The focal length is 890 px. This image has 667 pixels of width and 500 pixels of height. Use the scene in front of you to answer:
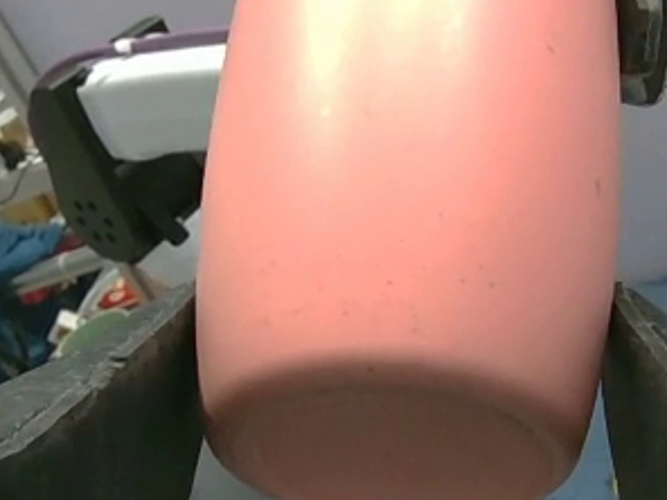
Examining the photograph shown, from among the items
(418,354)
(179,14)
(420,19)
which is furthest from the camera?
(179,14)

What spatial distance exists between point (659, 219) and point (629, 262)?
0.177 ft

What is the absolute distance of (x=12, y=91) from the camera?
2.643ft

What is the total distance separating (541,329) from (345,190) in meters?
0.03

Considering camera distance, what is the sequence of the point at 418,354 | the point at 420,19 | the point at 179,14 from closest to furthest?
1. the point at 418,354
2. the point at 420,19
3. the point at 179,14

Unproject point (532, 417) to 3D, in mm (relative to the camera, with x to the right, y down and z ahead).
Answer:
(25, 21, 112)

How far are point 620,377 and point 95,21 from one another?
28.71 inches

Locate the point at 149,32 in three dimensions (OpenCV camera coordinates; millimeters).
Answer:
(-109, -131, 539)

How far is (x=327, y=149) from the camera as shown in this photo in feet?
0.39

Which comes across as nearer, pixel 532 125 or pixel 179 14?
pixel 532 125

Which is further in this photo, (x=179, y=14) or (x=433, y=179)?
(x=179, y=14)

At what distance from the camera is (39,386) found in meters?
0.10

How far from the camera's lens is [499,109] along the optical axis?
0.12m

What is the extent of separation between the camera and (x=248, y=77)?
137 millimetres

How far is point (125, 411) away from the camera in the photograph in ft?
0.36

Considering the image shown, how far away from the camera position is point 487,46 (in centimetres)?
12.5

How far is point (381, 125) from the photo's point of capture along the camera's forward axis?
0.12 meters

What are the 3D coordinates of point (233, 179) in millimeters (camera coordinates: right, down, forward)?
(-14, -10, 130)

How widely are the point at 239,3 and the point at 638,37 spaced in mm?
77

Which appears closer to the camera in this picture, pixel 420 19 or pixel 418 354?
pixel 418 354

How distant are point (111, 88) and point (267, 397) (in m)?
0.40

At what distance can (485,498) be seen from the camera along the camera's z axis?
0.424ft

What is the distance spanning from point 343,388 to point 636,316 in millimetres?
43
